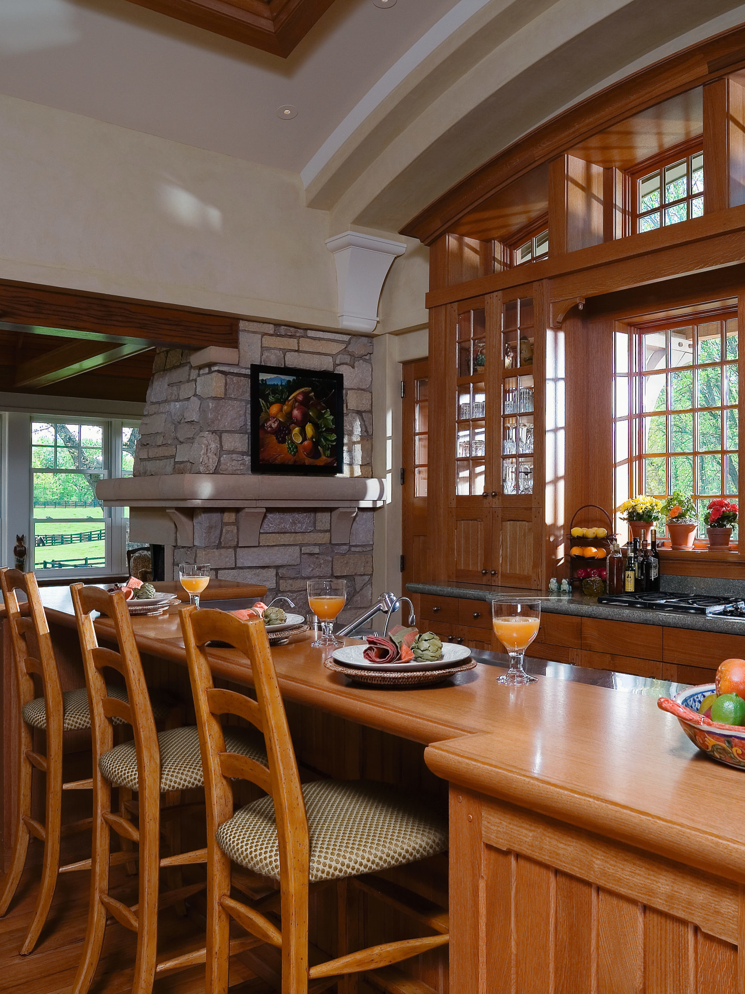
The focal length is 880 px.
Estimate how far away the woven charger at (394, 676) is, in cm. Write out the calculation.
Edge pixels: (330, 669), (476, 665)
True span ≈ 28.4 cm
Span in pixels = √((476 - 330)² + (669 - 665)²) = 146 px
Distance = focal length × true span / span in pixels = 880 × 28.4 / 146 = 171.2 cm
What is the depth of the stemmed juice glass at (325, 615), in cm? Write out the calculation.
Edge pixels: (329, 579), (328, 650)
True span ≈ 17.1 cm
Span in pixels = √((329 - 328)² + (650 - 579)²) = 71 px
Distance = focal length × true span / span in pixels = 880 × 17.1 / 71 = 211.9 cm
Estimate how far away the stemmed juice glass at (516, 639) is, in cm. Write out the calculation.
Edge pixels: (515, 597), (515, 684)
True span ≈ 16.3 cm
Span in pixels = 684 - 597 = 87 px
Distance = focal length × true span / span in pixels = 880 × 16.3 / 87 = 164.9 cm
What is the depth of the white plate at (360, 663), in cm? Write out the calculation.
Edge pixels: (334, 660), (470, 658)
True span ≈ 27.3 cm
Span in pixels = √((470 - 334)² + (660 - 658)²) = 136 px
Distance = focal length × true span / span in pixels = 880 × 27.3 / 136 = 176.6 cm
